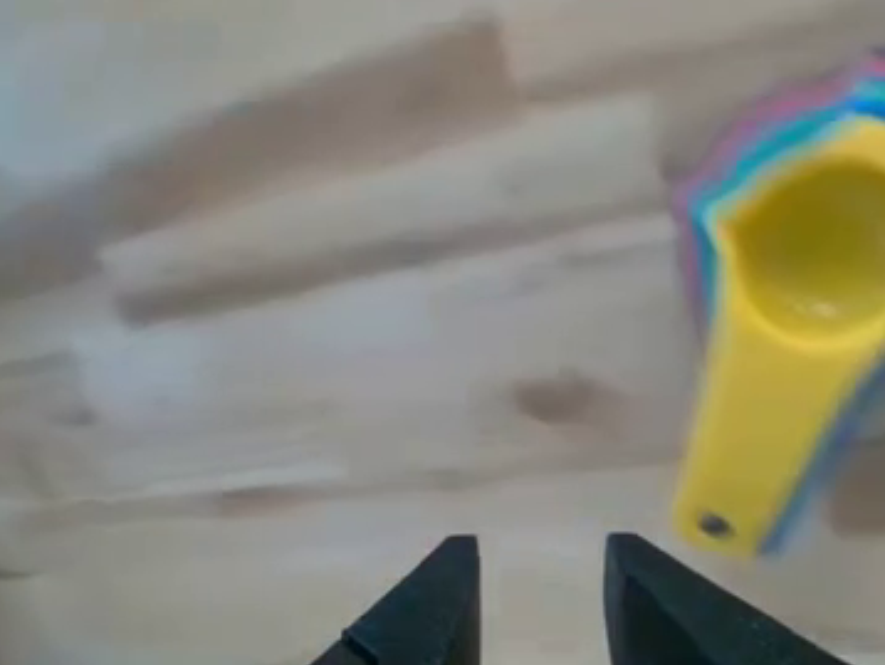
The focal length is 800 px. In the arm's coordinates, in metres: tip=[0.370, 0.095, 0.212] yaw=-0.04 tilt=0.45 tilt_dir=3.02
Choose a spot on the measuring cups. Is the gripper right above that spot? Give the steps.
Measuring cups: pixel (831, 255)
Going straight down, the gripper lands at: (726, 352)
Error right in the image ≈ 0.024 m
Error up in the image ≈ 0.028 m
Image right, in the arm's axes = (cos(yaw), sin(yaw)) = (cos(-0.04), sin(-0.04)) = (0.999, -0.040)
Image up, in the arm's axes = (-sin(yaw), cos(yaw)) = (0.040, 0.999)
Move = error right × image right + error up × image up = 0.024 × (0.999, -0.040) + 0.028 × (0.040, 0.999) = (0.025, 0.027) m
New position = tip + move = (0.370, 0.095) + (0.025, 0.027) = (0.395, 0.122) m
Distance to move = √(0.025² + 0.027²) = 0.037 m
Lined up (within 0.02 m)? 0.037 ≥ 0.02, so no
